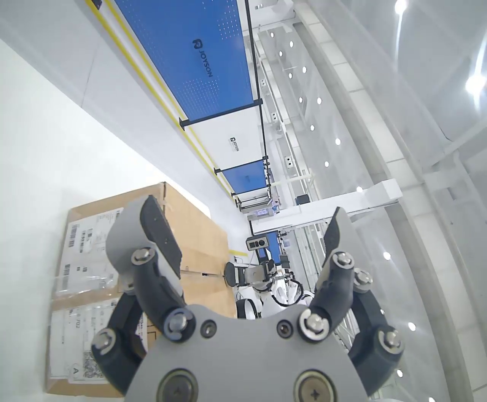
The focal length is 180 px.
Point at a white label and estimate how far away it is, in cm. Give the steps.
Pixel: (86, 268)
Opposite edges: (86, 290), (92, 216)
Size in the image = √((92 − 86)² + (290 − 216)²) = 74 px
True size ≈ 10.1 cm
Depth = focal length × true size / size in the image = 180 × 10.1 / 74 = 24.6 cm
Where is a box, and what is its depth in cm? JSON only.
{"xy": [86, 293], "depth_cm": 21.3}
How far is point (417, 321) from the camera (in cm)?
538.4
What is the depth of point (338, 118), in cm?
767.2
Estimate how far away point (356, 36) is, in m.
6.691
